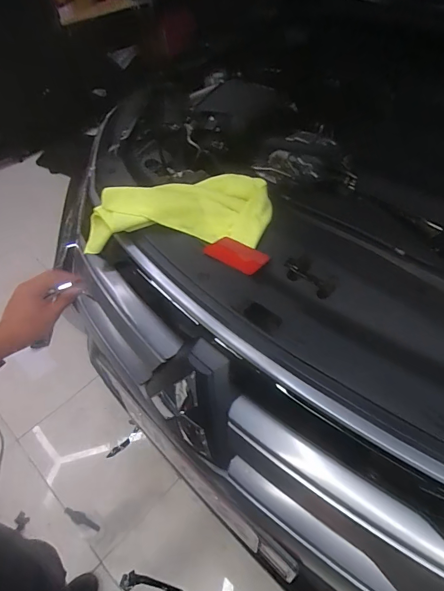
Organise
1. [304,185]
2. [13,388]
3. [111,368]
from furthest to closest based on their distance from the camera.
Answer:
[13,388], [304,185], [111,368]

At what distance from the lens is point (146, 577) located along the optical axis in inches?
47.56

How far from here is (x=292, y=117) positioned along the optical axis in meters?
1.099

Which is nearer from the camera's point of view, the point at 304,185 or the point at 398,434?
the point at 398,434

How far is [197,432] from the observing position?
0.591m

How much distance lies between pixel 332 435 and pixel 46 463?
4.339 ft

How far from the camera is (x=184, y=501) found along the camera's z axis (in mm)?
1317

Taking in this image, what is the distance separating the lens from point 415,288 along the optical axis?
597 millimetres

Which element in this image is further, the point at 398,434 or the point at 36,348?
the point at 36,348

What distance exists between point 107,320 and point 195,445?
31.3 cm

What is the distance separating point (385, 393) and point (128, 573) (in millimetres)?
1166

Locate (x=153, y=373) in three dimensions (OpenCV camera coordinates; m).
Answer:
(-0.121, 0.137, 0.664)

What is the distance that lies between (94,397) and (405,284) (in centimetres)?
139.9

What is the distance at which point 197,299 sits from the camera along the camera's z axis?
62.1 centimetres

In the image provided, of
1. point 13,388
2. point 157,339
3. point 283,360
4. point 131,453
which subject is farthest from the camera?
point 13,388

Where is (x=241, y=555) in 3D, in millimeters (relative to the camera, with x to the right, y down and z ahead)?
(61, 835, 1211)

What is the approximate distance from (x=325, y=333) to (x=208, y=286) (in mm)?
201

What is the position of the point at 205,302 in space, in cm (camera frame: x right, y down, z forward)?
(-2.6, 1.2, 61.5)

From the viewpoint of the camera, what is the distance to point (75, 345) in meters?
1.767

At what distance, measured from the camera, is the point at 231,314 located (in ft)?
1.951

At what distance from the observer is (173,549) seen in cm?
126.1

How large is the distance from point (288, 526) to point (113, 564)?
1.000m

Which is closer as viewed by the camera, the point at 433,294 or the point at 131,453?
the point at 433,294
